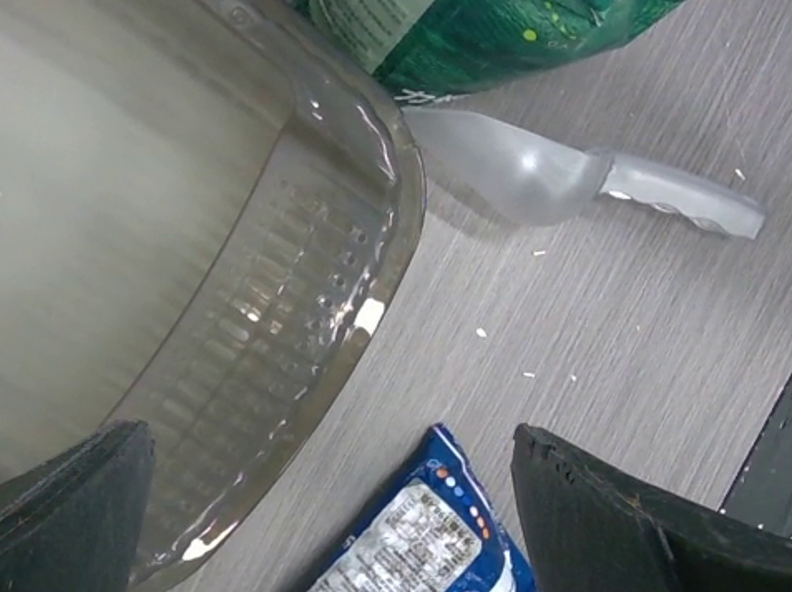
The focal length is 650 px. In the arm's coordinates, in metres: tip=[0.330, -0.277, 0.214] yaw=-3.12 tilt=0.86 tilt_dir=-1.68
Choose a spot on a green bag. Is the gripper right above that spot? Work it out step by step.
Green bag: at (440, 25)
Going straight down, the gripper lands at: (288, 393)
Gap right in the picture ≈ 0.060 m
Gap up in the picture ≈ 0.152 m
Picture right, in the arm's axes = (cos(yaw), sin(yaw)) = (cos(-3.12), sin(-3.12)) = (-1.000, -0.022)
Picture up, in the arm's axes = (-sin(yaw), cos(yaw)) = (0.022, -1.000)
Move = gap right * picture right + gap up * picture up = 0.060 * (-1.000, -0.022) + 0.152 * (0.022, -1.000) = (-0.057, -0.153) m
Goal = tip + move = (0.330, -0.277) + (-0.057, -0.153) = (0.273, -0.430) m
Distance to move = sqrt((-0.057)^2 + (-0.153)^2) = 0.163 m
Lined up (within 0.02 m)? 0.163 >= 0.02, so no
